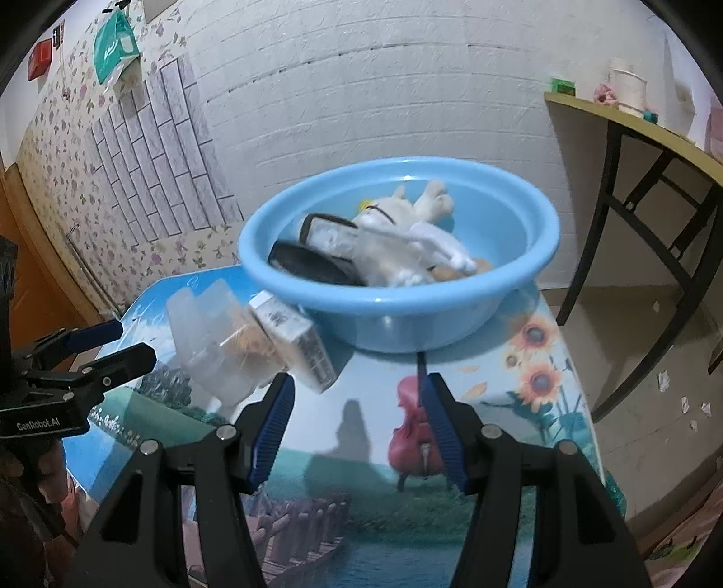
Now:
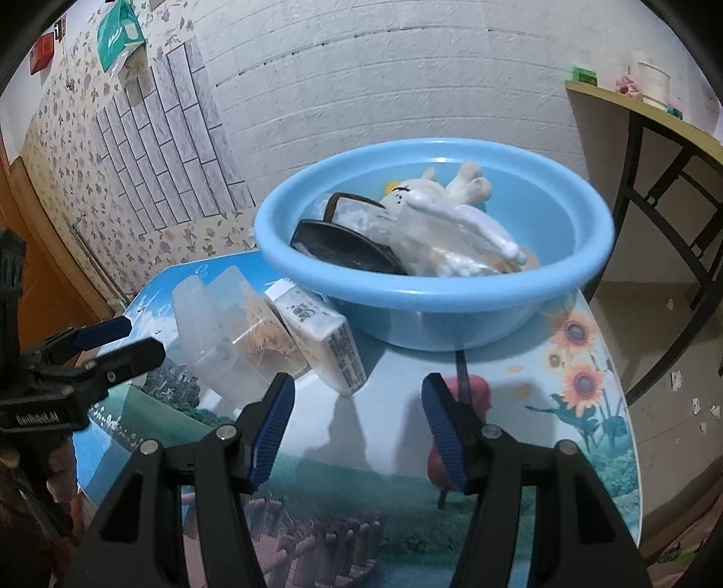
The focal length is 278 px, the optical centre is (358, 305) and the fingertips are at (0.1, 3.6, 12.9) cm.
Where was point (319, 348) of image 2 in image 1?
[291, 349]
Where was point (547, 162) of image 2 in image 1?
[507, 176]
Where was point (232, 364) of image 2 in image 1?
[219, 364]
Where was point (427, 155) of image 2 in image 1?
[399, 173]
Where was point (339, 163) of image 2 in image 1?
[316, 183]
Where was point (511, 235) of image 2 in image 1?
[465, 246]
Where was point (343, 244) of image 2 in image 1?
[311, 261]
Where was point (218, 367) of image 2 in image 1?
[207, 366]
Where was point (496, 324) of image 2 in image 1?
[451, 327]
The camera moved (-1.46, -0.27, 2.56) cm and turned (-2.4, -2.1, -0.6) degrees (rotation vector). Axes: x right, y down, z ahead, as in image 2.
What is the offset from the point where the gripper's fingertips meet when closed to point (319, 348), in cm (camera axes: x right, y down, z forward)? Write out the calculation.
In image 1: (291, 349)
Lens distortion: too large to triangulate
Depth by eye ≈ 13.5 cm
Right of the camera = (x - centre x) × depth / focal length = (319 - 358) × 13.5 / 278 = -1.9 cm
Down from the camera = (y - centre y) × depth / focal length = (348 - 305) × 13.5 / 278 = 2.1 cm
From the fingertips = (right, down, depth) - fingertips = (-1.9, 2.1, 13.5) - (0.1, 3.6, 12.9) = (-2.0, -1.5, 0.6) cm
Between the fingers? maybe
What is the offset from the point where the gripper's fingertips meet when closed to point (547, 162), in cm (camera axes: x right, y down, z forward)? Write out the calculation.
In image 1: (507, 176)
Lens distortion: too large to triangulate
Depth by eye ≈ 17.5 cm
Right of the camera ≈ 16.3 cm
Down from the camera ≈ -12.3 cm
From the fingertips = (right, down, depth) - fingertips = (16.3, -12.3, 17.5) - (0.1, 3.6, 12.9) = (16.2, -15.9, 4.6) cm
Between the fingers? no
